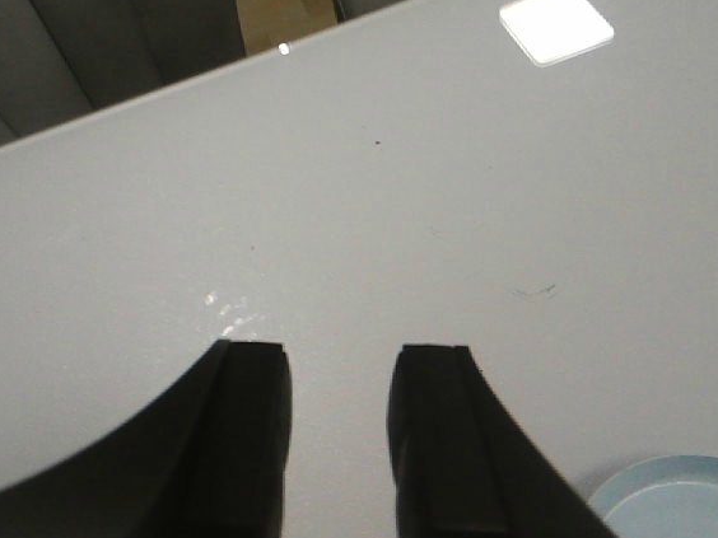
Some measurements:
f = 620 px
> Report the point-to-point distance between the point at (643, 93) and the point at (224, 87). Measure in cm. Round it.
45
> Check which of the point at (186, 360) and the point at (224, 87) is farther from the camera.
point at (224, 87)
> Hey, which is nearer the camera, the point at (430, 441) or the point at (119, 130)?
point at (430, 441)
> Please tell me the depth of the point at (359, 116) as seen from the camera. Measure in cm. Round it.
66
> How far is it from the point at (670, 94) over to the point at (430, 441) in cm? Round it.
64
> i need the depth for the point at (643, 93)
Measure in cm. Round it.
63
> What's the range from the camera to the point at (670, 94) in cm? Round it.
62
